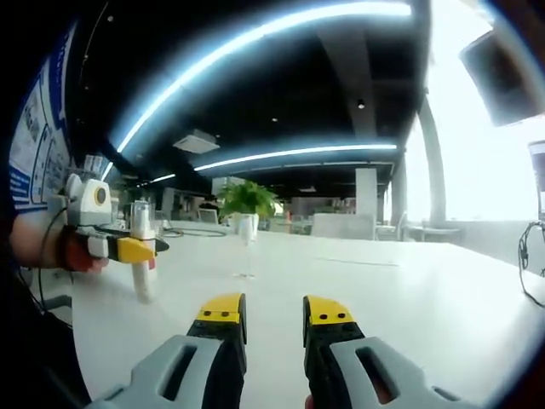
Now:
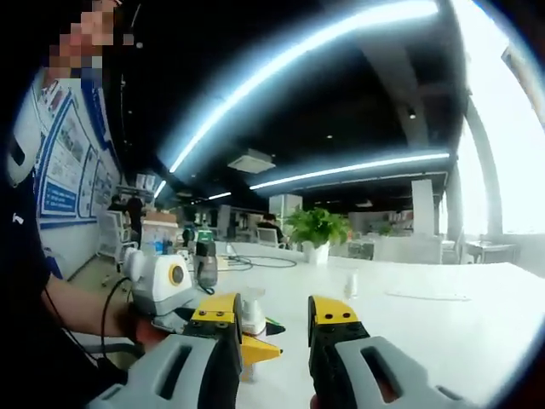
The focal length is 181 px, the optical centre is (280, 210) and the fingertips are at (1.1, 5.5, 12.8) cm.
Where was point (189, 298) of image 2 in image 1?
[108, 221]
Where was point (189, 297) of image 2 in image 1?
[108, 220]
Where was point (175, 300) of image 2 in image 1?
[97, 217]
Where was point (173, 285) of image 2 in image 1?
[97, 205]
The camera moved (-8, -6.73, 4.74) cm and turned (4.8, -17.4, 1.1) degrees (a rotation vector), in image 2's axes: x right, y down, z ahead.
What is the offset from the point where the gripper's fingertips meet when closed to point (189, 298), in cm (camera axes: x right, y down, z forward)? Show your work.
Match in image 1: (108, 221)
Lens distortion: too large to triangulate
Depth by eye ~ 19.8 cm
Right of the camera ~ -12.1 cm
Down from the camera ~ 11.7 cm
From the fingertips = (right, down, depth) - fingertips = (-12.1, 11.7, 19.8) - (1.1, 5.5, 12.8) = (-13.2, 6.2, 7.0) cm
If I closed now, would that point be between the fingertips? no
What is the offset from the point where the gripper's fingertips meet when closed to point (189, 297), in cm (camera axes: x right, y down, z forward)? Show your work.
Match in image 1: (108, 220)
Lens distortion: too large to triangulate
Depth by eye ~ 19.8 cm
Right of the camera ~ -12.1 cm
Down from the camera ~ 11.6 cm
From the fingertips = (right, down, depth) - fingertips = (-12.1, 11.6, 19.8) - (1.1, 5.5, 12.8) = (-13.2, 6.1, 7.0) cm
If I closed now, would that point be between the fingertips? no
